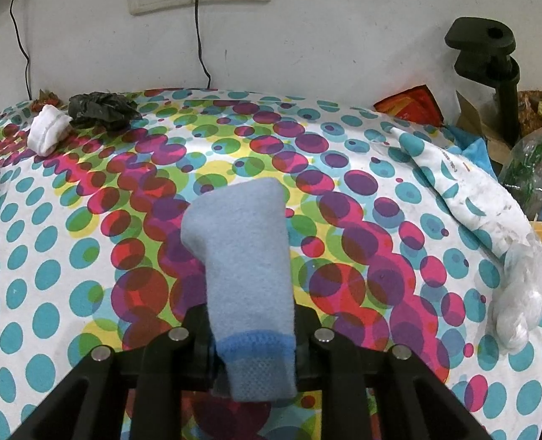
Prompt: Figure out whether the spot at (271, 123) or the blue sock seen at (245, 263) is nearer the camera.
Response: blue sock seen at (245, 263)

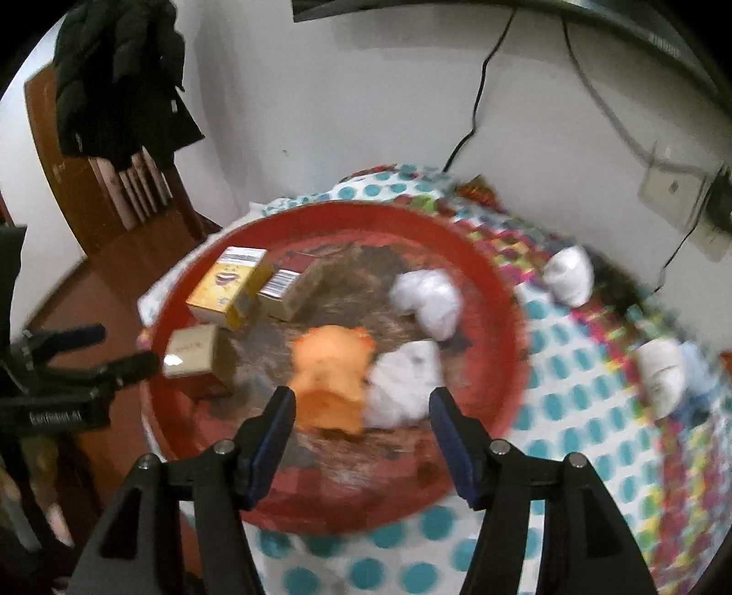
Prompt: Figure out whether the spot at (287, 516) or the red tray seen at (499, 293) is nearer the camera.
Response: spot at (287, 516)

